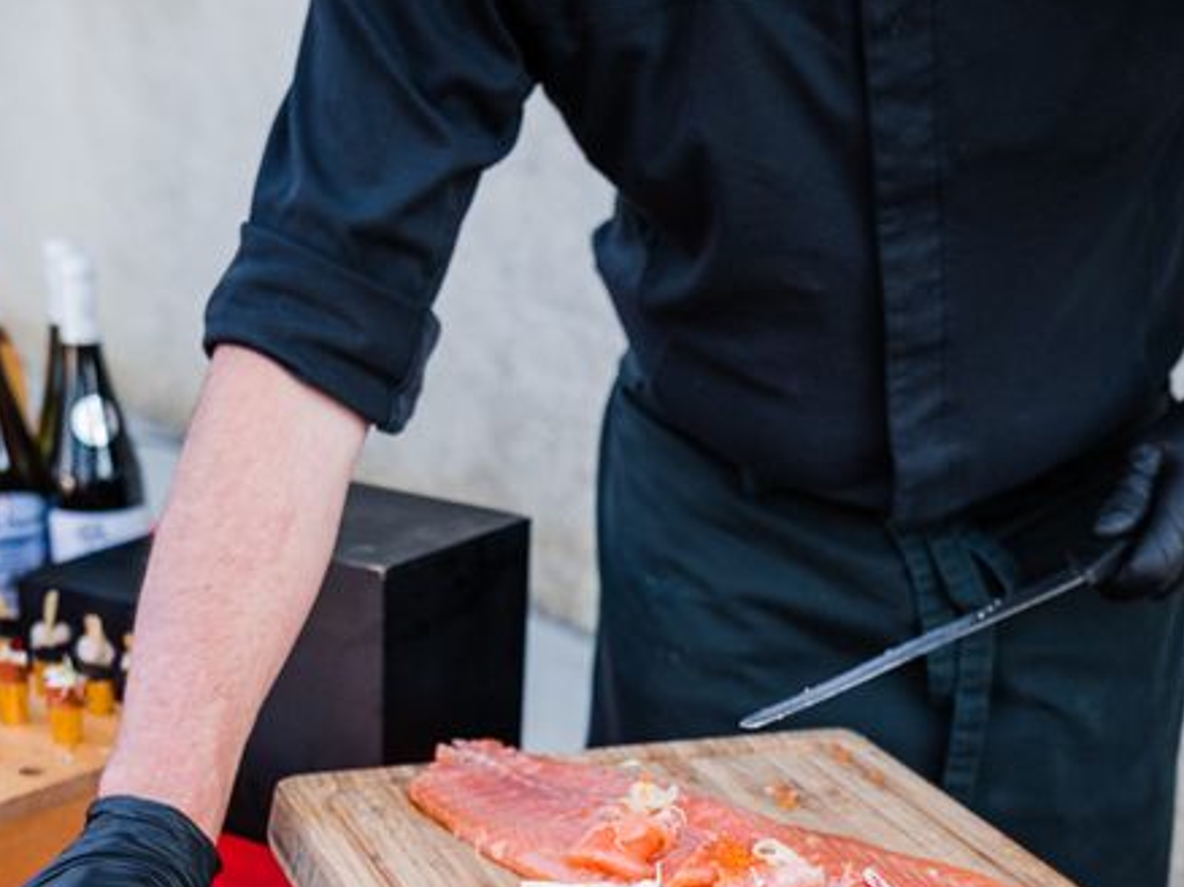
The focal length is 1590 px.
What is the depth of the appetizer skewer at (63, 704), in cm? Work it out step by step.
Opposite edges: (62, 662), (67, 748)
Real size ≈ 7.4 cm
Size in pixels = sqrt((67 - 62)^2 + (748 - 662)^2) = 86 px
Distance from the camera = focal length * real size / size in pixels = 1590 * 7.4 / 86 = 136.8 cm
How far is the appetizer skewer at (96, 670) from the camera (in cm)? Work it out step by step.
Opposite edges: (93, 614), (98, 715)
Real size ≈ 9.0 cm
Size in pixels = sqrt((98 - 93)^2 + (715 - 614)^2) = 101 px
Distance from the camera = focal length * real size / size in pixels = 1590 * 9.0 / 101 = 141.7 cm
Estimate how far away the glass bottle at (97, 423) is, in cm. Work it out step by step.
Opposite edges: (67, 245), (87, 556)
Real size ≈ 36.6 cm
Size in pixels = sqrt((87 - 67)^2 + (556 - 245)^2) = 312 px
Distance from the camera = focal length * real size / size in pixels = 1590 * 36.6 / 312 = 186.5 cm
